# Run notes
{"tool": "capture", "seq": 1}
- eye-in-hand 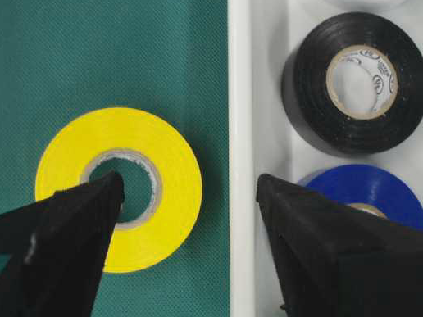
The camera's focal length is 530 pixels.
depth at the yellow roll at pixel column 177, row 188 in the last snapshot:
9.6 in
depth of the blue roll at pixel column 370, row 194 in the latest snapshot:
10.2 in
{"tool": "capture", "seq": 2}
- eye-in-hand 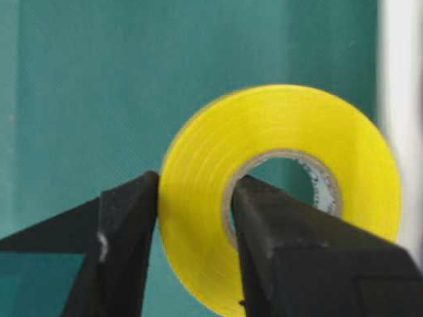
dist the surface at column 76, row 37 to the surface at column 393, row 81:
5.6 in
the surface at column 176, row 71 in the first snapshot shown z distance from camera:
10.5 in
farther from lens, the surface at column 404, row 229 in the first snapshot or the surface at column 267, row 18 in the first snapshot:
the surface at column 267, row 18 in the first snapshot
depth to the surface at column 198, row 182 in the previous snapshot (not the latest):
9.7 in
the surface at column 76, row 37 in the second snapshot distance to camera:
9.1 in
